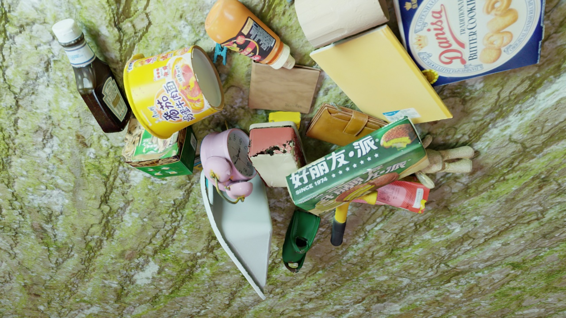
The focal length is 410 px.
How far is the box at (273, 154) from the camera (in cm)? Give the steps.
Edge pixels: (277, 121), (277, 187)
Physical size: about 12.3 cm
Apparent size = 187 - 121 = 66 px
Depth = focal length * physical size / apparent size = 410 * 12.3 / 66 = 76.4 cm
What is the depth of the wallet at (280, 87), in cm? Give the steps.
Edge pixels: (249, 84), (318, 90)
Physical size: about 11.8 cm
Apparent size = sqrt((318 - 249)^2 + (90 - 84)^2) = 69 px
Depth = focal length * physical size / apparent size = 410 * 11.8 / 69 = 70.1 cm
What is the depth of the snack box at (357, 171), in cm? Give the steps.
Edge pixels: (291, 198), (420, 139)
Physical size: about 25.6 cm
Apparent size = sqrt((420 - 291)^2 + (198 - 139)^2) = 142 px
Depth = focal length * physical size / apparent size = 410 * 25.6 / 142 = 73.9 cm
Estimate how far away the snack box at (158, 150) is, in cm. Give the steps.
Edge pixels: (124, 145), (195, 155)
Physical size: about 13.7 cm
Apparent size = sqrt((195 - 124)^2 + (155 - 145)^2) = 72 px
Depth = focal length * physical size / apparent size = 410 * 13.7 / 72 = 78.0 cm
